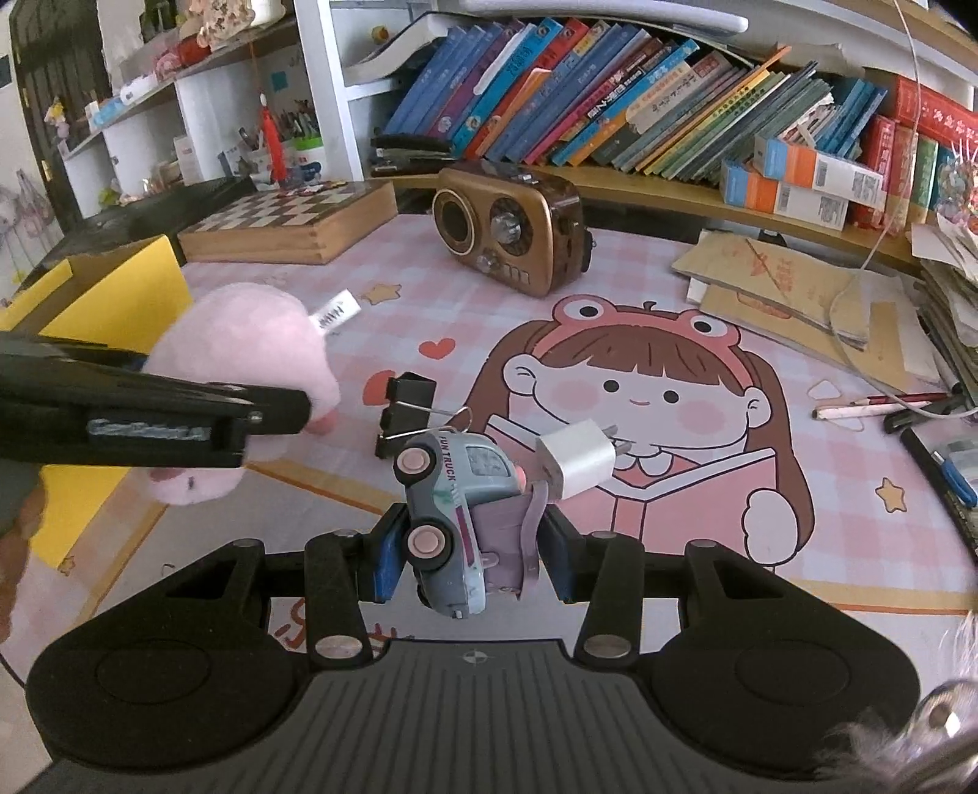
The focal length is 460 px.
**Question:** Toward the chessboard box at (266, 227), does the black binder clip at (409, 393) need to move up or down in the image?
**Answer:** up

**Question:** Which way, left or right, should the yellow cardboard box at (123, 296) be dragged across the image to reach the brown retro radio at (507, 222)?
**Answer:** right

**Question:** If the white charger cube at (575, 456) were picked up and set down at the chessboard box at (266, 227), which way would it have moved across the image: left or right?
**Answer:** left

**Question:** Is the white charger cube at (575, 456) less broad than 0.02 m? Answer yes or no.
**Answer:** no

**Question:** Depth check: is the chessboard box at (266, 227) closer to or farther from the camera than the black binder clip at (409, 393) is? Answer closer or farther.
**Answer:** farther

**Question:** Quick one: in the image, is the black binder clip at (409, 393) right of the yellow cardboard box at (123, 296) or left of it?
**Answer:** right

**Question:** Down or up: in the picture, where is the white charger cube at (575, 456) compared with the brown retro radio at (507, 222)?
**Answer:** down

